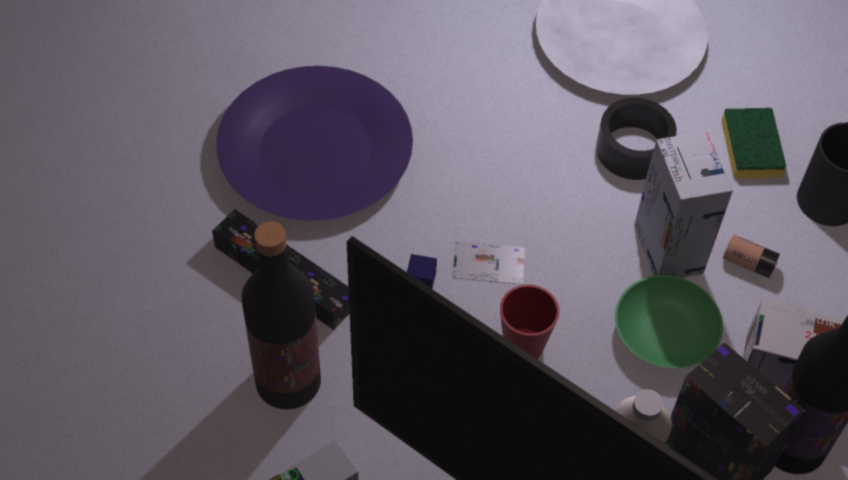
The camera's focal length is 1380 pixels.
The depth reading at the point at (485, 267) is 5.5 ft.
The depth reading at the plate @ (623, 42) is 6.2 ft.
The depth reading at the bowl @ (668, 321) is 5.4 ft.
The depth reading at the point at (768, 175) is 5.8 ft.
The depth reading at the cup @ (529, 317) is 5.3 ft.
